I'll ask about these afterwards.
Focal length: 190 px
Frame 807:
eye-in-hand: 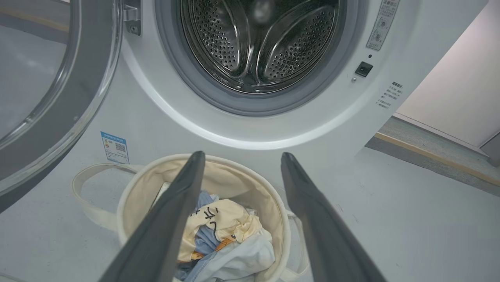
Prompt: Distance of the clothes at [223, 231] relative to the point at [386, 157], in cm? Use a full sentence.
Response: The actual distance between the point at [386, 157] and the clothes at [223, 231] is close to 115.1 centimeters.

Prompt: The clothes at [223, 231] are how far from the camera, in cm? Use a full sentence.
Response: Along the camera's viewing axis, the clothes at [223, 231] are 32.5 centimeters out.

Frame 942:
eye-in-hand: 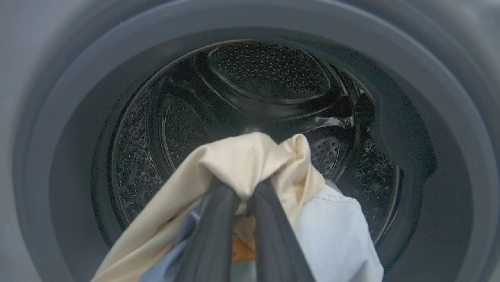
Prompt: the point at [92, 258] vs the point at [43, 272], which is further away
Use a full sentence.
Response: As for the point at [92, 258] and the point at [43, 272], the farther away is the point at [92, 258].

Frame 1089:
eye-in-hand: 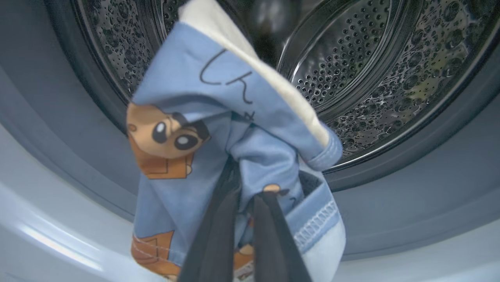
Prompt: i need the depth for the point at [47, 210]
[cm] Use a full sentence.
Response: From where the picture was taken, the point at [47, 210] is about 15.2 centimeters away.

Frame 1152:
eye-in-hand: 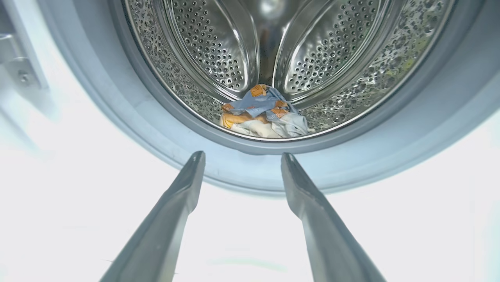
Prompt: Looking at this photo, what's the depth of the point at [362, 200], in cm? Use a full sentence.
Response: From the lens, the point at [362, 200] is about 20.2 centimeters away.

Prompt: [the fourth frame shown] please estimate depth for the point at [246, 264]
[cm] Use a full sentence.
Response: The camera sees the point at [246, 264] at a depth of 26.7 centimeters.

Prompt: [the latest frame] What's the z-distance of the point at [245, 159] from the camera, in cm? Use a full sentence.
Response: The distance between the lens and the point at [245, 159] is 21.5 centimeters.

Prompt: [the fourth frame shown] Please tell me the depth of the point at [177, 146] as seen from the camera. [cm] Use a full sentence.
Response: The distance between the lens and the point at [177, 146] is 19.8 centimeters.

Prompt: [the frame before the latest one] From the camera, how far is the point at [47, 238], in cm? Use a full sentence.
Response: Along the camera's viewing axis, the point at [47, 238] is 15.5 centimeters out.

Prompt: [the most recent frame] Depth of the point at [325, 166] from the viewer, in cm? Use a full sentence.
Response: The point at [325, 166] appears at a camera distance of 18.8 centimeters.

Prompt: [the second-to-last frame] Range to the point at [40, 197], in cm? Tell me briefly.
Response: The point at [40, 197] sits 14.4 centimeters from the camera.

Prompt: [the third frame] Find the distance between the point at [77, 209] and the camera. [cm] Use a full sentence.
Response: In camera coordinates, the point at [77, 209] has a depth of 14.9 centimeters.

